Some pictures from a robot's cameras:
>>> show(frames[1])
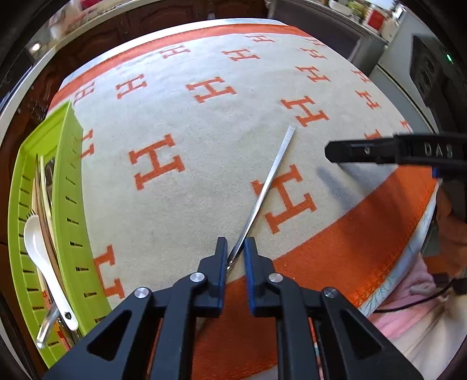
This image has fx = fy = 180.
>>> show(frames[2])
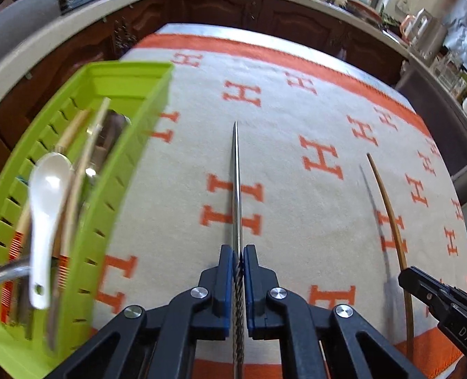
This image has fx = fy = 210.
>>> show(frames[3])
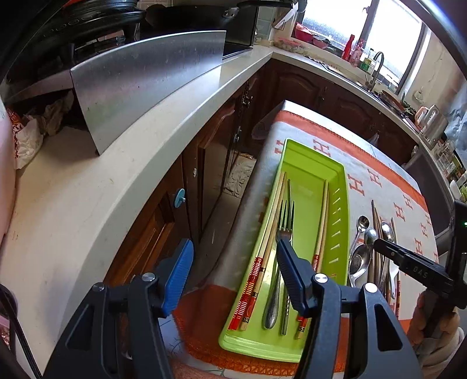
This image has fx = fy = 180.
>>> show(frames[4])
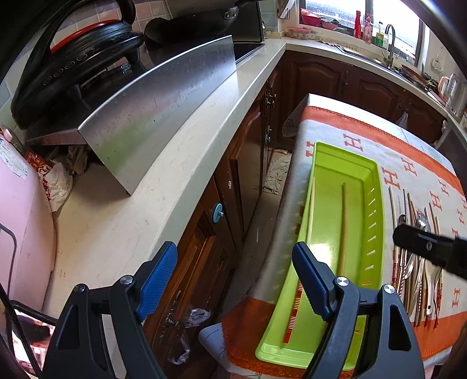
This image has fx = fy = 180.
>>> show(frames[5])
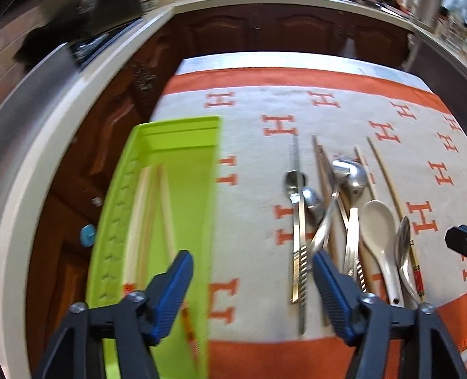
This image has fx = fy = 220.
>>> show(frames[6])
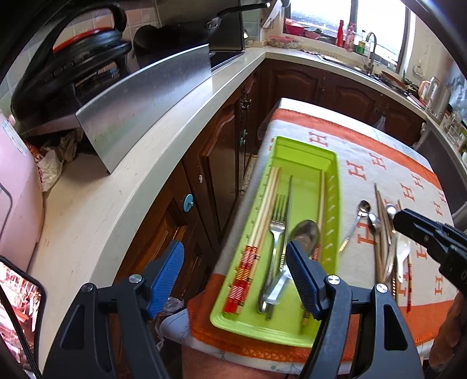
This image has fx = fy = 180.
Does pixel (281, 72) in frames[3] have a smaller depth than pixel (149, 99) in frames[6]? no
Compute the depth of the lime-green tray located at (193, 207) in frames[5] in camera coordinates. around 24.1 centimeters
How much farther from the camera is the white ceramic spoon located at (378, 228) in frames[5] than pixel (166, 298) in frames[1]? 12.2 centimeters
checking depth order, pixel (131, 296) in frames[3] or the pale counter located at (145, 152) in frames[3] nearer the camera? pixel (131, 296) in frames[3]
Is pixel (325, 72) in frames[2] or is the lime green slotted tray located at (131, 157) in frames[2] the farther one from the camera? pixel (325, 72) in frames[2]
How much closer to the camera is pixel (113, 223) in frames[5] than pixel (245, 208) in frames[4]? 40.8 centimeters
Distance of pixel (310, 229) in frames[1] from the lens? around 13.8 centimeters
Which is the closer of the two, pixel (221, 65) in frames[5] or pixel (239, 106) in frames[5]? pixel (239, 106) in frames[5]
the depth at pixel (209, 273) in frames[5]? around 20.1 centimeters
